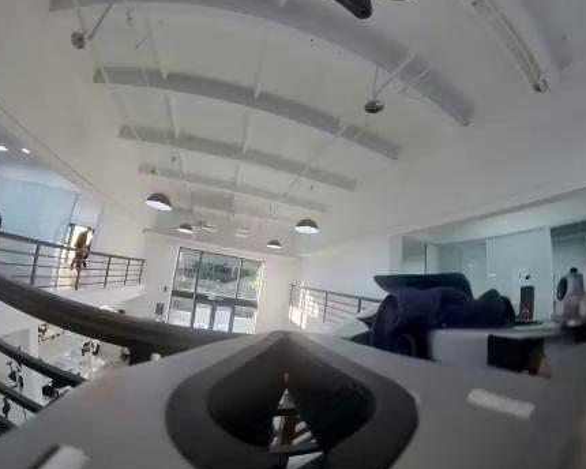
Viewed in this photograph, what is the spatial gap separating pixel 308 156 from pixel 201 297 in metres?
4.773

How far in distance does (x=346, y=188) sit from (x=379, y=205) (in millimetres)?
840

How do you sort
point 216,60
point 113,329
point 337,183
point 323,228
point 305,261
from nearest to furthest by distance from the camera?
point 113,329
point 216,60
point 337,183
point 323,228
point 305,261

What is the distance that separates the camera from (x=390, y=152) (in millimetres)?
2758

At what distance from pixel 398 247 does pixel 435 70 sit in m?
2.384

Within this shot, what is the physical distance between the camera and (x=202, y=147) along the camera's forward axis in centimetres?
304.1

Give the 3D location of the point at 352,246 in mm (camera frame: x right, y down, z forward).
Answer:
(1145, 224, 3913)

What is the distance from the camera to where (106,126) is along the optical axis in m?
2.363

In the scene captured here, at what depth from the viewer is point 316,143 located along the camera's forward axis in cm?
291.4

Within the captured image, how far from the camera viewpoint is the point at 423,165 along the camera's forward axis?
2.344 m

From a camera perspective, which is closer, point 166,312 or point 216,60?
point 216,60

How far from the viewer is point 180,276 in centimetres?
535.2

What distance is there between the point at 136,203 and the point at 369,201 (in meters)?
5.047

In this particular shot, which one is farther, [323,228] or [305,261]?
[305,261]

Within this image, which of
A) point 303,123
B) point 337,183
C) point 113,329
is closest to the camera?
point 113,329

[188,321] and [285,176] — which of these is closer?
[285,176]

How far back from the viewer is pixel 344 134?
8.371ft

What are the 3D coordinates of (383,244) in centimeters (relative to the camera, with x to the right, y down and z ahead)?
(143.3, 16.1, 312.8)

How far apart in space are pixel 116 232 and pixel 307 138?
4263 millimetres

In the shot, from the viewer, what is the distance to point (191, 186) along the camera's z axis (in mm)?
4460

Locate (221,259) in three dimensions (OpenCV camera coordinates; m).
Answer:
(-2.063, 0.730, 5.743)

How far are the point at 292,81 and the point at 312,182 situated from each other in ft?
6.788

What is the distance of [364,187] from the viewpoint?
3522mm
